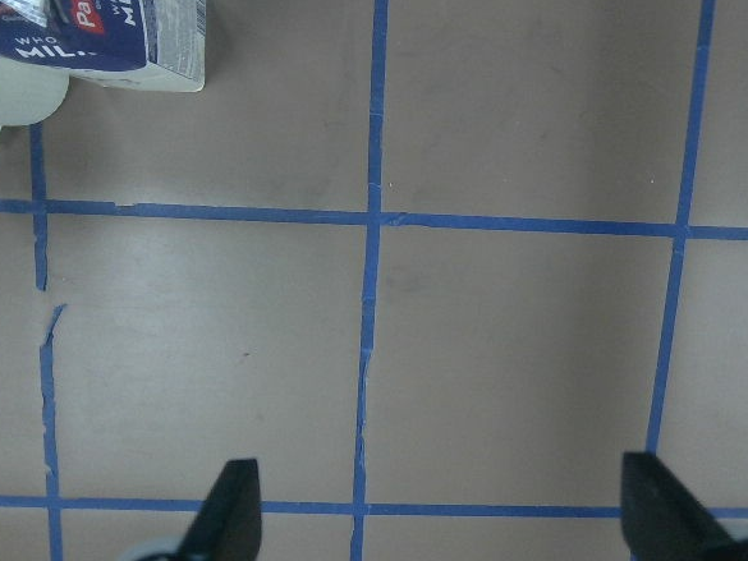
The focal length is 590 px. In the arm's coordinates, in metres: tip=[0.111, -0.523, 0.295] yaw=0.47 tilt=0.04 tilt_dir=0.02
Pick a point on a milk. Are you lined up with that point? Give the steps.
Milk: pixel (110, 19)
Spot straight below the gripper: (397, 288)
Gap right in the picture ≈ -0.145 m
Gap up in the picture ≈ 0.162 m
Picture right, in the arm's axes = (cos(yaw), sin(yaw)) = (cos(0.47), sin(0.47)) = (0.892, 0.453)
Picture up, in the arm's axes = (-sin(yaw), cos(yaw)) = (-0.453, 0.892)
Move = gap right × picture right + gap up × picture up = -0.145 × (0.892, 0.453) + 0.162 × (-0.453, 0.892) = (-0.203, 0.079) m
Target = tip + move = (0.111, -0.523) + (-0.203, 0.079) = (-0.092, -0.444) m
Length of the move = √((-0.203)² + 0.079²) = 0.218 m
Lined up (within 0.02 m)? 0.218 ≥ 0.02, so no
